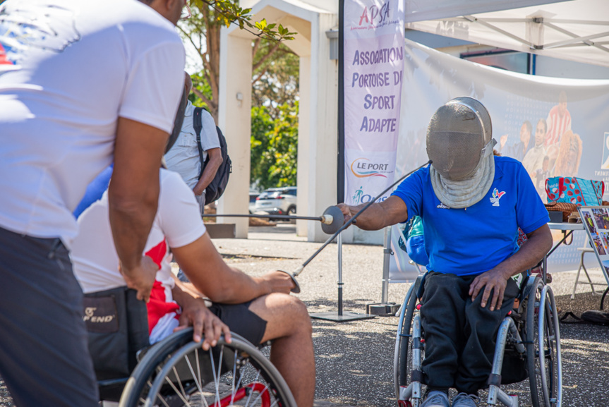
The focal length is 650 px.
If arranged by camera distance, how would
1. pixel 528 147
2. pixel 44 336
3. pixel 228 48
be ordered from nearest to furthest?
pixel 44 336
pixel 528 147
pixel 228 48

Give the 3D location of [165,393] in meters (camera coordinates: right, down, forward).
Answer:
(-0.42, 0.57, 1.96)

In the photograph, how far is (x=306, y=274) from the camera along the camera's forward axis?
9.28m

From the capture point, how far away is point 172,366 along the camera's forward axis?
1.77 metres

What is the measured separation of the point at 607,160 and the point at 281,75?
75.2ft

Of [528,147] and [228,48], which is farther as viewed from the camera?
[228,48]

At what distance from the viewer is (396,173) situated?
6.22m

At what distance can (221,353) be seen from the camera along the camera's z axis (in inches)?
77.0

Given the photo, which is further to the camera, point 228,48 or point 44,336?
point 228,48

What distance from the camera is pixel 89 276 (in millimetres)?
1898

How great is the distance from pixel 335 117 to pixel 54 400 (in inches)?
545

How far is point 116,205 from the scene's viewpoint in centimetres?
157

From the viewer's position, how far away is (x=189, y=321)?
1993 mm

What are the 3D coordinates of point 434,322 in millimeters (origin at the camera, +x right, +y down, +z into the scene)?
(567, 521, 2859)

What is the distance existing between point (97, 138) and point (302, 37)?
14788 millimetres

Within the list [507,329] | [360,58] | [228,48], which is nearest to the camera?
[507,329]

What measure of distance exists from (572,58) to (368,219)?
7.26m

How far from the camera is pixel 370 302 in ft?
22.8

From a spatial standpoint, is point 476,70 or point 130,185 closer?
point 130,185

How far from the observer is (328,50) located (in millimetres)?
14609

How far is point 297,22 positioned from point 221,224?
513 cm

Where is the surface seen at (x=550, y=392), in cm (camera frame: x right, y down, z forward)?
(128, 98, 339)

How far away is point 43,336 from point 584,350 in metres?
4.56
